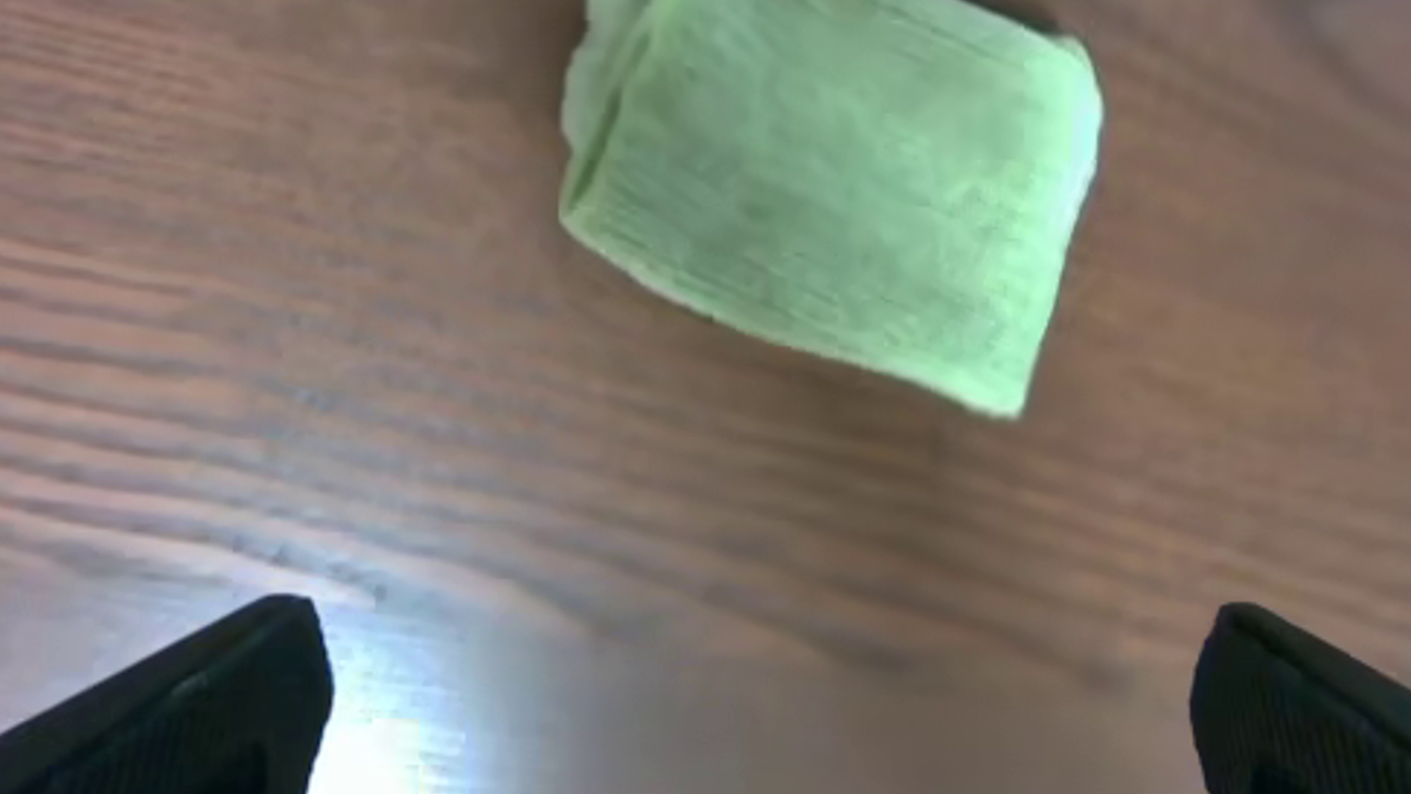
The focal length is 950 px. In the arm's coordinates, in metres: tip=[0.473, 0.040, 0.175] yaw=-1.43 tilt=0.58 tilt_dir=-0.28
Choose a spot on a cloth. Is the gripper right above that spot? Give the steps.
Cloth: at (833, 132)
Where the gripper would land: (581, 468)
Error right in the image ≈ 0.061 m
Error up in the image ≈ 0.092 m
Image right, in the arm's axes = (cos(yaw), sin(yaw)) = (cos(-1.43), sin(-1.43)) = (0.140, -0.990)
Image up, in the arm's axes = (-sin(yaw), cos(yaw)) = (0.990, 0.140)
Move = error right × image right + error up × image up = 0.061 × (0.140, -0.990) + 0.092 × (0.990, 0.140) = (0.100, -0.048) m
Goal = tip + move = (0.473, 0.040) + (0.100, -0.048) = (0.573, -0.008) m
Length of the move = √(0.100² + (-0.048)²) = 0.111 m
Lined up (within 0.02 m)? 0.111 ≥ 0.02, so no
